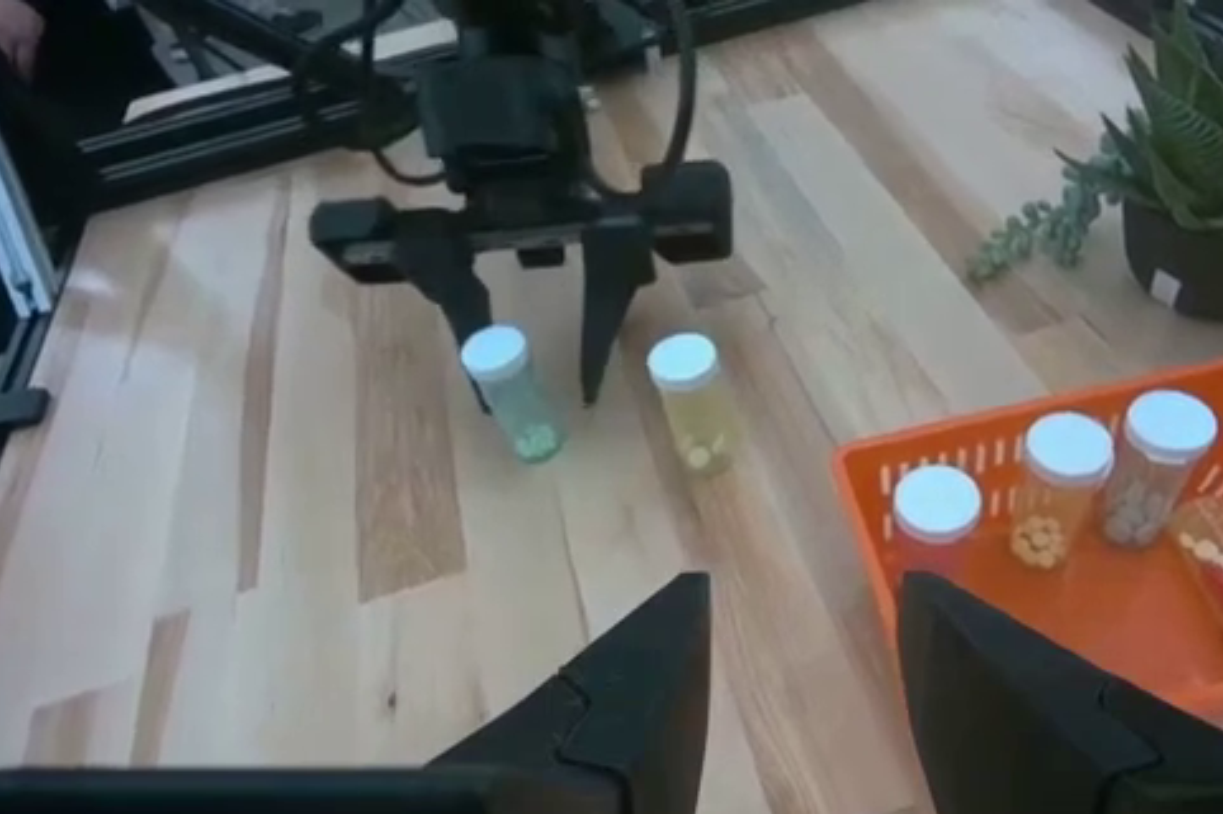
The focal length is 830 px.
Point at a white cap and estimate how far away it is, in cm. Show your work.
Pixel: (937, 498)
Edges: (894, 505), (980, 505)
Size in pixels = 980 - 894 = 86 px
Physical size ≈ 2.6 cm
Distance = focal length * physical size / size in pixels = 830 * 2.6 / 86 = 25.1 cm
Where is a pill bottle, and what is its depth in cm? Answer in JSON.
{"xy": [1168, 427], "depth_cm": 26.3}
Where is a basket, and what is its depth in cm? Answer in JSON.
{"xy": [1117, 607], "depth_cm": 29.2}
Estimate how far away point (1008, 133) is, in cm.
49.4
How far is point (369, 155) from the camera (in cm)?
57.5
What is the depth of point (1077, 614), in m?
0.292
